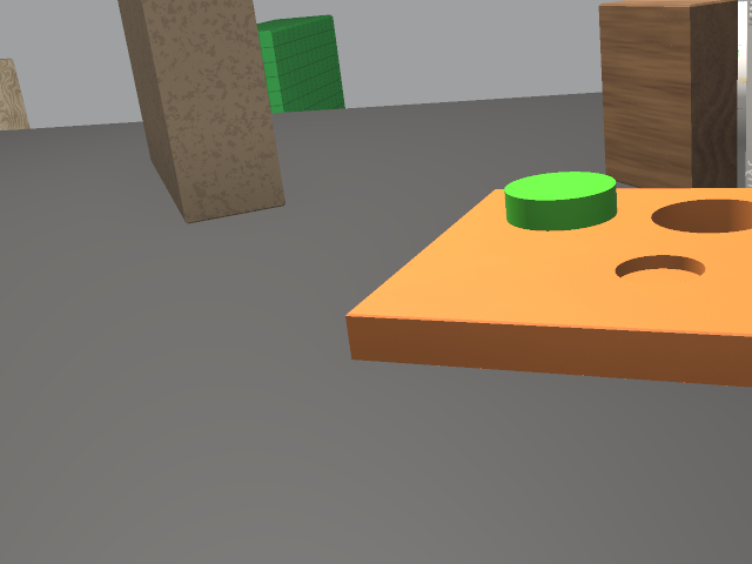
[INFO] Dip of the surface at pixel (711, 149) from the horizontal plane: 90 deg
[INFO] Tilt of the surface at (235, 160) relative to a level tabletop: 90 deg
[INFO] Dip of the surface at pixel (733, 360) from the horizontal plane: 90 deg
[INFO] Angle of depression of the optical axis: 19 deg
